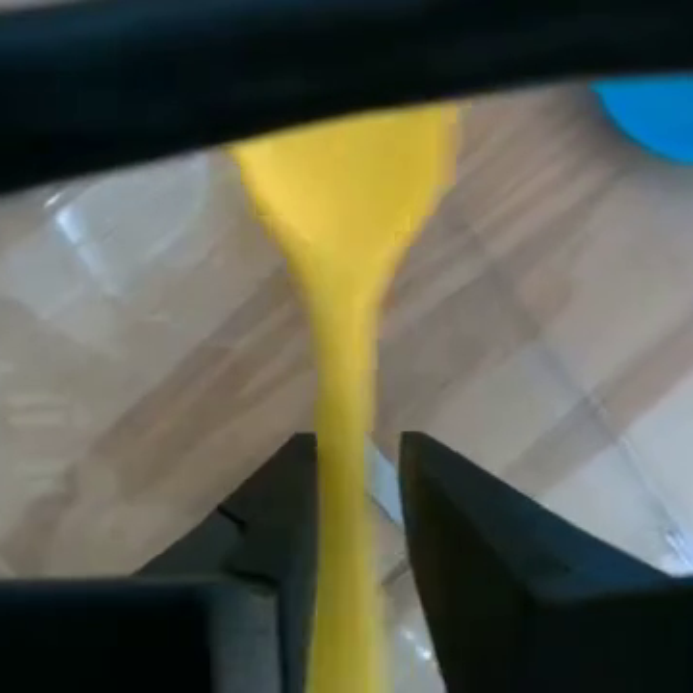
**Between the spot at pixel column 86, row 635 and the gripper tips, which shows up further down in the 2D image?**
In the 2D image, the spot at pixel column 86, row 635 appears further down.

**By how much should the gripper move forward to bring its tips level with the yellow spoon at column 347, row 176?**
I'd say 0.038 m.

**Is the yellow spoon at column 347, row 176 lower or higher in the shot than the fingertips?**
In the shot, the yellow spoon at column 347, row 176 appears higher than the fingertips.

